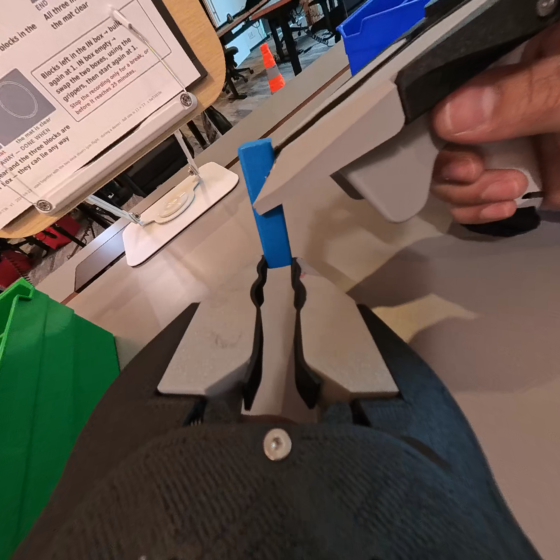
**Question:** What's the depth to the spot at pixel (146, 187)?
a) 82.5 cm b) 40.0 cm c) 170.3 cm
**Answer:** c) 170.3 cm

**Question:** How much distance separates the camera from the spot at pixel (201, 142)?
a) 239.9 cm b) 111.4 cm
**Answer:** a) 239.9 cm

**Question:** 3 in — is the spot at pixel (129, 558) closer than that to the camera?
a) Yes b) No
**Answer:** a) Yes

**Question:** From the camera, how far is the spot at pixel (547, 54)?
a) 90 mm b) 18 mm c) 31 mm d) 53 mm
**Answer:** a) 90 mm

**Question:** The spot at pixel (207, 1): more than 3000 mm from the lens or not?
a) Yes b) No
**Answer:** a) Yes

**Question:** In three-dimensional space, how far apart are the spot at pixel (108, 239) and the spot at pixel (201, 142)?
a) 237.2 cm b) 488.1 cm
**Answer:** a) 237.2 cm

